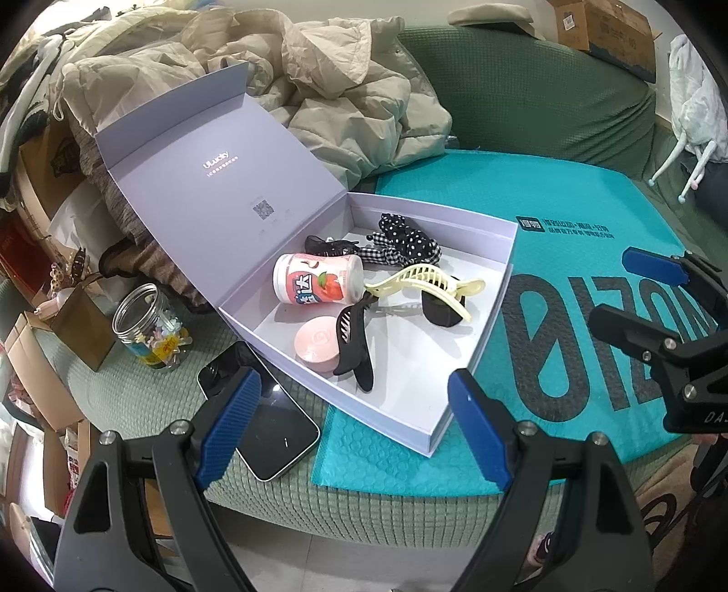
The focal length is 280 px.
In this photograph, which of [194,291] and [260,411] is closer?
[260,411]

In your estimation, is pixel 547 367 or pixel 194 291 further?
pixel 194 291

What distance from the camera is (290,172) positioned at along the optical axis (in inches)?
12.52

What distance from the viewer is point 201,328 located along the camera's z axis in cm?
31.3

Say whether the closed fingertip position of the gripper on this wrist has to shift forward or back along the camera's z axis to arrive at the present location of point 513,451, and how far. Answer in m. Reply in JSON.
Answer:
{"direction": "back", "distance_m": 0.071}

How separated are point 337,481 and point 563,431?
18.5 centimetres

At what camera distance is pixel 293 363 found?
0.644 feet

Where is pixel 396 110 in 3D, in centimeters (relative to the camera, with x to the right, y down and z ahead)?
(7.2, -31.7, 41.1)

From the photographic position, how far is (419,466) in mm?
173

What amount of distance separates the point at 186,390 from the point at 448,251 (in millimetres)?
338

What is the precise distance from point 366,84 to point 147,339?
541 mm

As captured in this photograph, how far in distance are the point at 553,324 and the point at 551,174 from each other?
1.344 ft

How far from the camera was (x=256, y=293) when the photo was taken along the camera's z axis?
285 mm

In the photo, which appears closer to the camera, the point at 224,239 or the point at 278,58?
the point at 224,239

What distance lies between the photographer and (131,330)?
0.732 feet

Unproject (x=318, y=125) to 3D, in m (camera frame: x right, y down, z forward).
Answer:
(-0.059, -0.263, 0.381)

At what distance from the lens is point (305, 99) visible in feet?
1.299

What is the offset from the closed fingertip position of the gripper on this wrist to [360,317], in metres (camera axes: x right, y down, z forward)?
(0.004, -0.014, 0.111)

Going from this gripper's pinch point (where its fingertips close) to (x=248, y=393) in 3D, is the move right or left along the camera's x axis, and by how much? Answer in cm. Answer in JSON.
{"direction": "left", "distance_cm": 4.1}

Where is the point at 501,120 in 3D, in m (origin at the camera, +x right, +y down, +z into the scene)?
(0.346, -0.407, 0.504)

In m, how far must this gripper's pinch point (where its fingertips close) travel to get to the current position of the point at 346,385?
0.108

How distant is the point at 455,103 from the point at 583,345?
571 millimetres

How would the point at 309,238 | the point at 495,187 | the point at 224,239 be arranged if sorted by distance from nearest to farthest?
the point at 224,239 → the point at 309,238 → the point at 495,187

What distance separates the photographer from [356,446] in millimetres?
194

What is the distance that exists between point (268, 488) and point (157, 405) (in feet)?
0.549

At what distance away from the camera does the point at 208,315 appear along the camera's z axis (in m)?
0.325

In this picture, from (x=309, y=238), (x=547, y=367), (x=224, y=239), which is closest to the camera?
(x=547, y=367)
